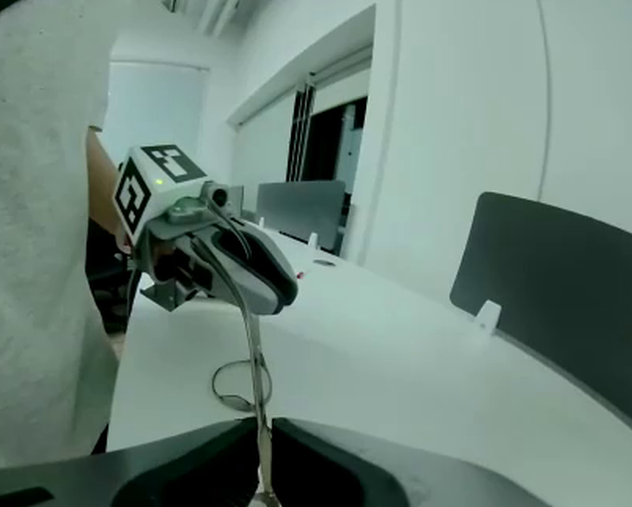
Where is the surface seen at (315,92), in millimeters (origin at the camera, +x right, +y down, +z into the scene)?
(32, -1071, 1502)

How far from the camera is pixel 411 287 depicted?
726 millimetres

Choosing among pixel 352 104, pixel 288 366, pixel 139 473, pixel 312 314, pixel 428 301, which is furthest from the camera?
pixel 352 104

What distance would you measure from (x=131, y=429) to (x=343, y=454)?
0.160m

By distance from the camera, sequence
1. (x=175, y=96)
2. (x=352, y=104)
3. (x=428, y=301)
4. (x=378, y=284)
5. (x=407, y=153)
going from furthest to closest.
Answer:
(x=175, y=96) > (x=352, y=104) > (x=407, y=153) > (x=378, y=284) > (x=428, y=301)

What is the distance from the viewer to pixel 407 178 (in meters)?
0.750

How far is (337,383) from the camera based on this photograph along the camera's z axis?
218mm

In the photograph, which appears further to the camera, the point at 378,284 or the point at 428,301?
the point at 378,284

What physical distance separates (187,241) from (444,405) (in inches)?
11.85

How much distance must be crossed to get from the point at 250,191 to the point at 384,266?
174.2 centimetres

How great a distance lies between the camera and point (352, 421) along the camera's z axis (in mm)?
174

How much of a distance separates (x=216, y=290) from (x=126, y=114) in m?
3.011

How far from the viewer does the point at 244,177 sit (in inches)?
92.77

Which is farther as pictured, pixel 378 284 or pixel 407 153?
pixel 407 153

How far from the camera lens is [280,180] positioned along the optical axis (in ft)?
5.774

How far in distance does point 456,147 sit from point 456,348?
54.1cm

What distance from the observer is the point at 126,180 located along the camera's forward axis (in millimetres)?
173

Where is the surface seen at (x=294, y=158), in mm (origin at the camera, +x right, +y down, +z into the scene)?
(-131, -666, 1654)

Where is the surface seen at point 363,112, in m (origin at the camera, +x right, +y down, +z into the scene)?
(0.261, -0.720, 1.192)

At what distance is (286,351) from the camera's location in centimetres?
25.4

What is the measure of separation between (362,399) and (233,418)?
123 mm

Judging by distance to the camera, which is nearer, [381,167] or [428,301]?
[428,301]

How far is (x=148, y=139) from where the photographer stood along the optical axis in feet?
7.047
